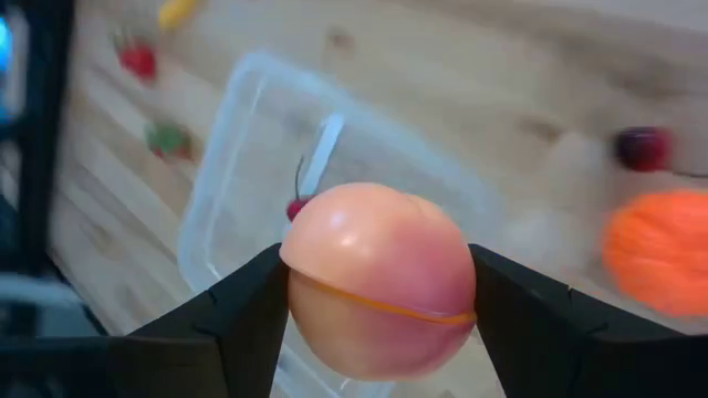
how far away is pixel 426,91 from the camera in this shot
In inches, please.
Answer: 8.6
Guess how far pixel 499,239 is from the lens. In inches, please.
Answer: 8.2
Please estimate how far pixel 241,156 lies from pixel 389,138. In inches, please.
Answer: 5.4
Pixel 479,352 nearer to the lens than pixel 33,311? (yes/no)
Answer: Yes
